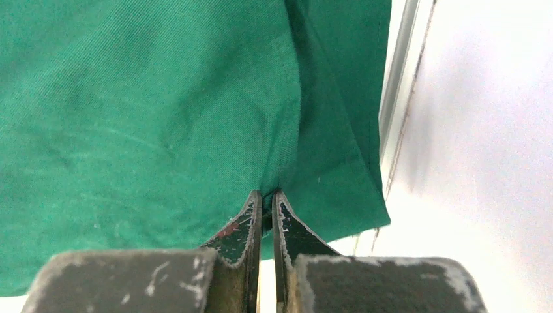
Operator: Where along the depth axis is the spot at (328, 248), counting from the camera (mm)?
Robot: Around 77 mm.
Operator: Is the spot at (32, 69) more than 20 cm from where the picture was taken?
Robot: no
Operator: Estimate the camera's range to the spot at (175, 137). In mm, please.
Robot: Around 156 mm.
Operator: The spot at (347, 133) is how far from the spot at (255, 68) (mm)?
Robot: Somewhere around 71 mm.
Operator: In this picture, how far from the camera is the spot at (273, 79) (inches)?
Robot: It's about 5.5 in away.
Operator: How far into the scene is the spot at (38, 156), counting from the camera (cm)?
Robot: The camera is 15.2 cm from the spot at (38, 156).
